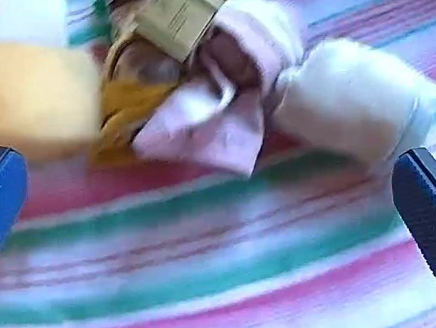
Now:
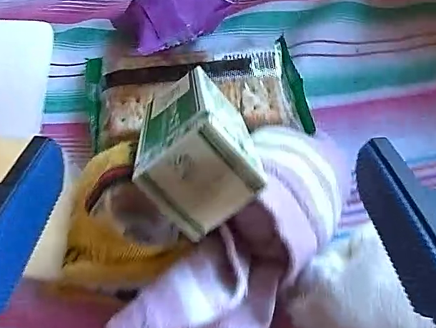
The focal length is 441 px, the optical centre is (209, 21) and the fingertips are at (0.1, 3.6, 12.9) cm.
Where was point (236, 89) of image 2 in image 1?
out of view
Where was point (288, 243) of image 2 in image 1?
[254, 58]
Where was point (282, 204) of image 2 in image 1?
[244, 33]
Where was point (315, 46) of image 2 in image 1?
out of view
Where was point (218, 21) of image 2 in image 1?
out of view
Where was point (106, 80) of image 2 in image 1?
[110, 8]
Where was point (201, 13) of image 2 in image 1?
out of view
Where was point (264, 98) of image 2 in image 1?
out of view
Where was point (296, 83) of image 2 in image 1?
out of view
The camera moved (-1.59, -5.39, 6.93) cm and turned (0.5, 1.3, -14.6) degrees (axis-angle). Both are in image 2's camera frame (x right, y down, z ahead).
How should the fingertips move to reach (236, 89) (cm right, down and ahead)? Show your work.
Match in image 1: out of view, so can't triangulate
Depth by eye ~ 20.9 cm
Right of the camera = (x - centre x) * depth / focal length = (236 - 209) * 20.9 / 441 = 1.3 cm
Down from the camera = (y - centre y) * depth / focal length = (89 - 21) * 20.9 / 441 = 3.2 cm
Offset = (right, down, depth) - fingertips = (1.3, 3.2, 20.9) - (0.1, 3.6, 12.9) = (1.2, -0.4, 8.0) cm
Is that point where the fingertips would close? no
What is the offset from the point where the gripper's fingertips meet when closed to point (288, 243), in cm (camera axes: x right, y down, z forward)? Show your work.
Match in image 1: (254, 58)
Lens distortion: too large to triangulate
Depth by eye ~ 13.4 cm
Right of the camera ~ 2.7 cm
Down from the camera ~ 7.5 cm
Offset = (right, down, depth) - fingertips = (2.7, 7.5, 13.4) - (0.1, 3.6, 12.9) = (2.6, 3.9, 0.5) cm
Is that point where the fingertips would close? no
